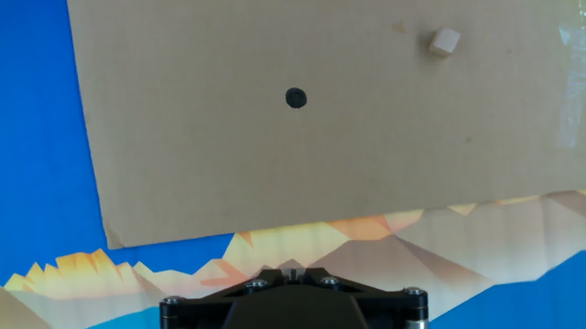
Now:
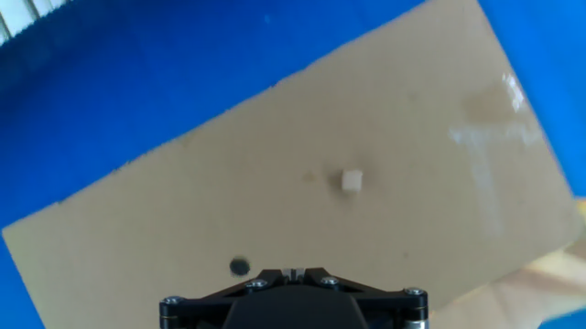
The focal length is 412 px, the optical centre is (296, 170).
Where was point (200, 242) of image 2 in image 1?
[264, 62]
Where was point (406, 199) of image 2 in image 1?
[490, 82]
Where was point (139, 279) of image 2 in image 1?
[191, 80]
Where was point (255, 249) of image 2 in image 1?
[317, 87]
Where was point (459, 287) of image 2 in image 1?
[510, 189]
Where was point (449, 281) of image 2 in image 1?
[502, 180]
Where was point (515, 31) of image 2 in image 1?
out of view
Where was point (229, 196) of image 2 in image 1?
[309, 23]
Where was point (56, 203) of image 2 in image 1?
out of view
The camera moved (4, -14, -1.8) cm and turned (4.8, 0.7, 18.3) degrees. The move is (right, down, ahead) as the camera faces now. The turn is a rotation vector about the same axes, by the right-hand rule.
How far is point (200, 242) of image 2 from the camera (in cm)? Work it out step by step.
Match in image 1: (264, 62)
Lens distortion: small
With the camera's turn undone = (264, 62) rotated by (-4.8, -0.7, -18.3) degrees = (233, 113)
Parallax in y = 113 - 242 = -129 px
Pixels from centre = 113 - 170 = -57 px
Depth = (focal length × move down - pixels from centre × move ahead) / parallax = (412 × (-14) - (-57) × (-1.8)) / (-129) = (-5768 - 102.6) / (-129) = -5870.6 / (-129) = 45.5 cm
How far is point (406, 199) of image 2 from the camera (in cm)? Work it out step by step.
Match in image 1: (490, 82)
Lens distortion: small
With the camera's turn undone = (490, 82) rotated by (-4.8, -0.7, -18.3) degrees = (449, 63)
Parallax in y = 63 - 199 = -136 px
Pixels from centre = 63 - 170 = -107 px
Depth = (focal length × move down - pixels from centre × move ahead) / parallax = (412 × (-14) - (-107) × (-1.8)) / (-136) = (-5768 - 192.6) / (-136) = -5960.6 / (-136) = 43.8 cm
